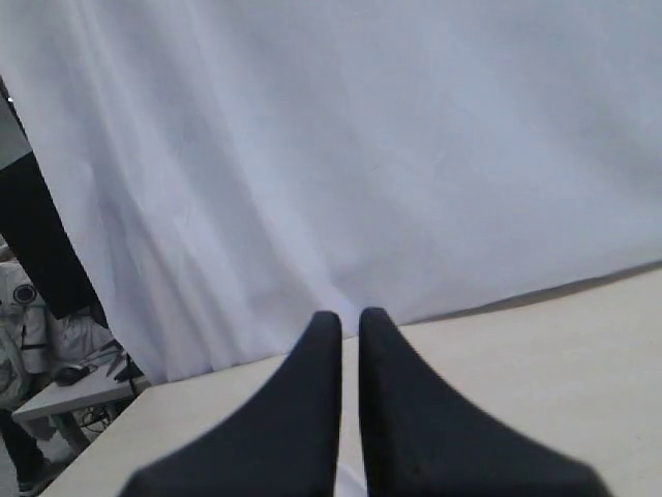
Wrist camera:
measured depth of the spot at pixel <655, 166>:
61.6 cm.
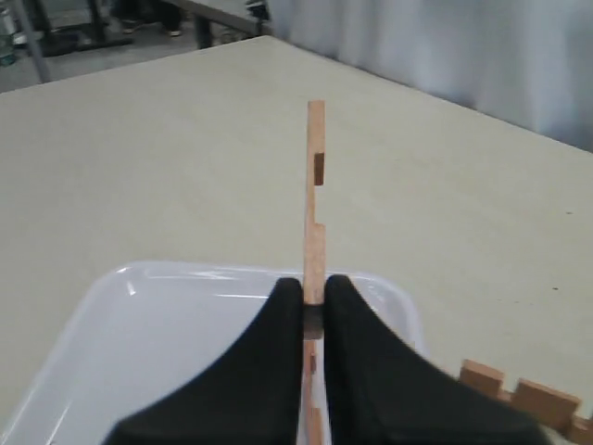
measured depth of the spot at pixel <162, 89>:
57.3 cm.
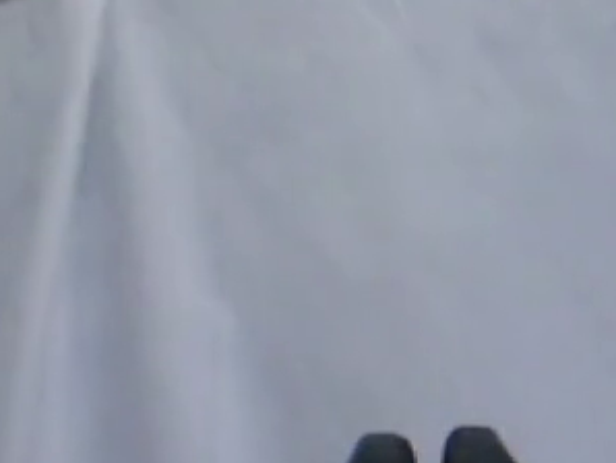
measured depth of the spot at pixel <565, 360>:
68.2 cm.
